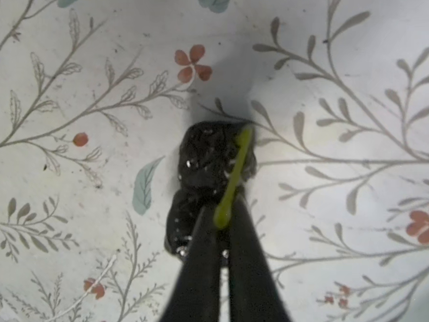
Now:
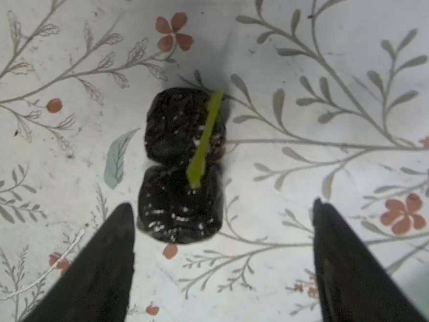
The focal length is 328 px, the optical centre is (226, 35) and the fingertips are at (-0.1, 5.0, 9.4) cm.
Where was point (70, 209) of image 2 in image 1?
[102, 236]
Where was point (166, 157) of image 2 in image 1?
[198, 188]
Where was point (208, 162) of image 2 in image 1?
[234, 187]
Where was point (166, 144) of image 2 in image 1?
[199, 177]
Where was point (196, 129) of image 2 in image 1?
[227, 163]
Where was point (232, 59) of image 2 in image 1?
[251, 86]
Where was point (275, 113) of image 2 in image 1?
[296, 134]
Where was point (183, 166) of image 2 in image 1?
[215, 196]
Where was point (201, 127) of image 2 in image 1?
[232, 161]
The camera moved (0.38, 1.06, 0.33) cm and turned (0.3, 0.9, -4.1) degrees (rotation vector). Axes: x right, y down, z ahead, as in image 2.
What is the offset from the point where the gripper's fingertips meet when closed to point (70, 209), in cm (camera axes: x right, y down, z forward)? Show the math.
Same point in image 1: (102, 236)
Lens distortion: small, but non-square pixels can throw off triangulation
Estimated depth ~ 15.0 cm
Right of the camera ~ -7.1 cm
Down from the camera ~ 7.5 cm
From the fingertips = (right, down, depth) - fingertips = (-7.1, 7.5, 15.0) - (-0.1, 5.0, 9.4) = (-7.0, 2.5, 5.6) cm
Between the fingers? no
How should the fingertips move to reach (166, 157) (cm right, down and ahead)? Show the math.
Same point in image 1: (198, 188)
Lens distortion: small, but non-square pixels can throw off triangulation
Estimated depth ~ 11.2 cm
Right of the camera ~ -2.0 cm
Down from the camera ~ 3.9 cm
From the fingertips = (right, down, depth) - fingertips = (-2.0, 3.9, 11.2) - (-0.1, 5.0, 9.4) = (-1.9, -1.1, 1.8) cm
Between the fingers? no
